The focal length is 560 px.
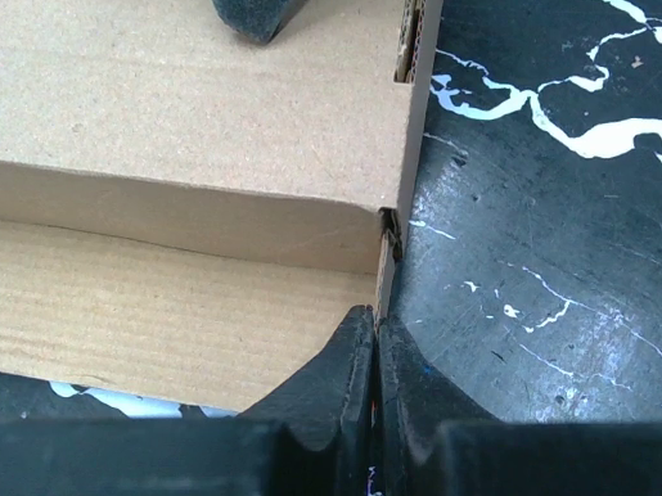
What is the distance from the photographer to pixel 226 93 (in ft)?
0.425

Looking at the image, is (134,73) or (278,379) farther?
(278,379)

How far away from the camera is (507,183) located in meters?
0.169

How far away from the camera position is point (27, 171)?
135mm

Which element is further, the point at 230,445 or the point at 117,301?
the point at 117,301

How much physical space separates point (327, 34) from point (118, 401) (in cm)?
12.0

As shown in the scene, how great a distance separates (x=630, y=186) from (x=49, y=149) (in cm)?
15.9

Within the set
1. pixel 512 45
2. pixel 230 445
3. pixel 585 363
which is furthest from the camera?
pixel 512 45

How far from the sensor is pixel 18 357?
0.566ft

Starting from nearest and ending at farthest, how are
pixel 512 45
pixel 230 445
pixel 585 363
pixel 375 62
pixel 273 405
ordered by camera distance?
pixel 230 445
pixel 273 405
pixel 375 62
pixel 585 363
pixel 512 45

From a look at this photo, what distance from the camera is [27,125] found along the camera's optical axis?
5.27 inches

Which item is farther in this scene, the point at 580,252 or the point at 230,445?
the point at 580,252

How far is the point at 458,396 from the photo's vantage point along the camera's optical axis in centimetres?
8.7

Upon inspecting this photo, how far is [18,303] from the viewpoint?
0.176 metres

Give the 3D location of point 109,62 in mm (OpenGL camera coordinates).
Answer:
(-51, 43, -135)

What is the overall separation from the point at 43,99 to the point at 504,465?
0.451 feet

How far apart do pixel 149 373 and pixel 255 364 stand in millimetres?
31

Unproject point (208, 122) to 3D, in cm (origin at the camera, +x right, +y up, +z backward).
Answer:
(-2.7, 2.8, -12.8)

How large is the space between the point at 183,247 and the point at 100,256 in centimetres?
2.6

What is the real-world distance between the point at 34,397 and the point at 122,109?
0.314 ft

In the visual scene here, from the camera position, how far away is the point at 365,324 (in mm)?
131

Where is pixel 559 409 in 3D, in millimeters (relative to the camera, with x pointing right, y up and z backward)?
(65, -46, -151)

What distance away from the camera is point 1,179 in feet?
0.473
